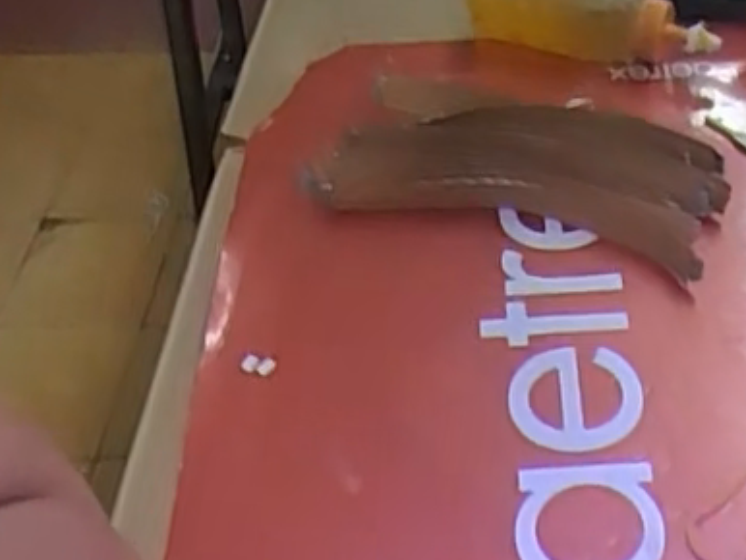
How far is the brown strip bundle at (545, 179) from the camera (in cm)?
53.8
